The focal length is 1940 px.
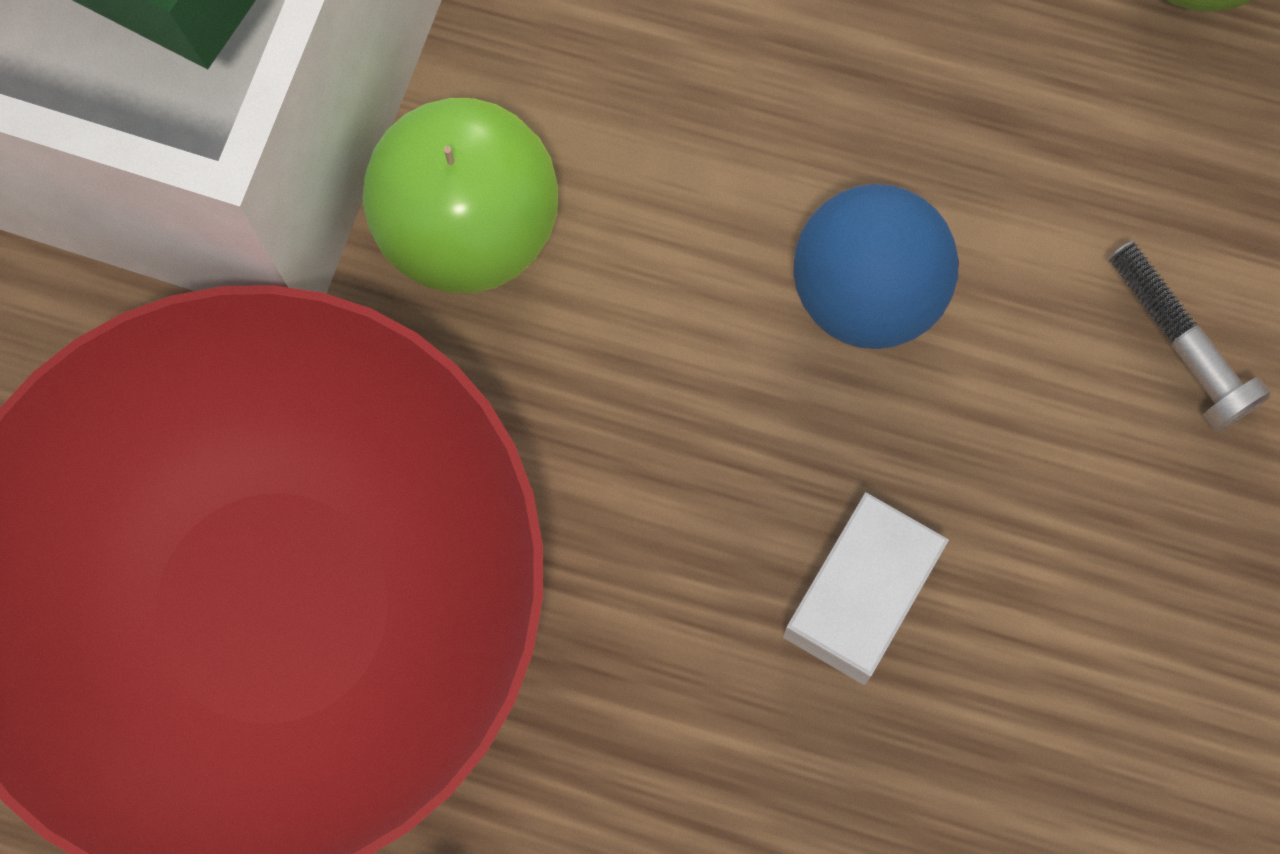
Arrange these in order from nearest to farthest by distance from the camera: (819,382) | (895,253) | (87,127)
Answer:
(87,127) < (895,253) < (819,382)

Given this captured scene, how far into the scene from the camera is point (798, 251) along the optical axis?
66.5 centimetres

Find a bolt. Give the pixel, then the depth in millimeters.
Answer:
(1189, 341), 673 millimeters

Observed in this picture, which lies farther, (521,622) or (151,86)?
(151,86)

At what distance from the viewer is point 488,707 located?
2.030ft

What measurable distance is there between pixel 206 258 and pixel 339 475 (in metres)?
0.09

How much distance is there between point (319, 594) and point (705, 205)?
19.7 centimetres

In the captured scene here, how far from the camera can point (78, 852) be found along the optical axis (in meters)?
0.59

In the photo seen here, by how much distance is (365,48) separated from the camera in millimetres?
656

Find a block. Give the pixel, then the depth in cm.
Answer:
(865, 588), 64.4 cm

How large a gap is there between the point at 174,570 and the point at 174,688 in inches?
1.62

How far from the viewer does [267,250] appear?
621 millimetres

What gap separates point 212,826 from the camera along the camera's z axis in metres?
0.63

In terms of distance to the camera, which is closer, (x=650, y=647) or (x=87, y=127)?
(x=87, y=127)

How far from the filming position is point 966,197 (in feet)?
2.32

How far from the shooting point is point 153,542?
2.210 feet

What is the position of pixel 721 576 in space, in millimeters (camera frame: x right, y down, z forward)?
(28, 52, 672)

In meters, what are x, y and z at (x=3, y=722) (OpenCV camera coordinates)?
(-0.204, 0.095, 0.622)

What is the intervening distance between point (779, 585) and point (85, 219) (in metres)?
0.27
